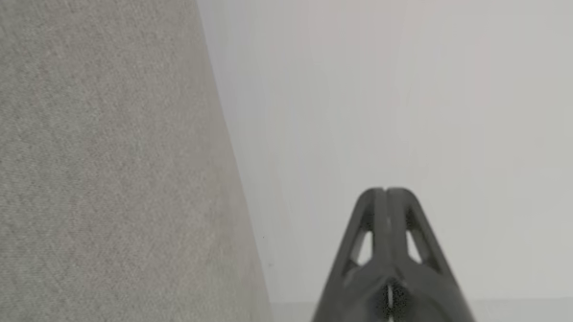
Q: Work out how far the spot at pixel [298, 7] is from the camera's viewpoint. Use mm.
A: 529
Q: Say how far the spot at pixel [59, 169] is from the spot at pixel [53, 229]. Use mm.
A: 24
Q: Tell me the distance from the viewpoint to the spot at pixel [452, 34]. Use mm.
A: 506
Q: whats closer to the camera the spot at pixel [53, 229] or the spot at pixel [510, 5]
A: spot at pixel [53, 229]
Q: what is distance of the spot at pixel [50, 299] to the camera
Use mm.
A: 208
